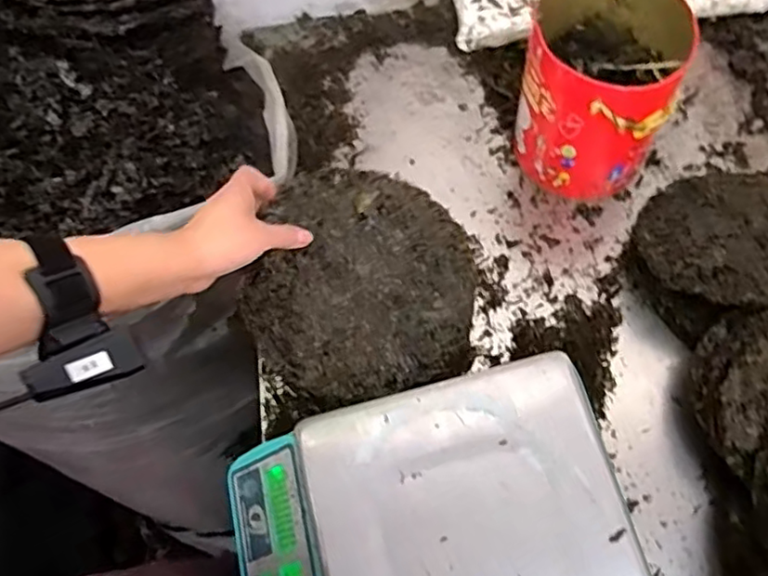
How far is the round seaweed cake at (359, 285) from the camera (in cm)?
54.6
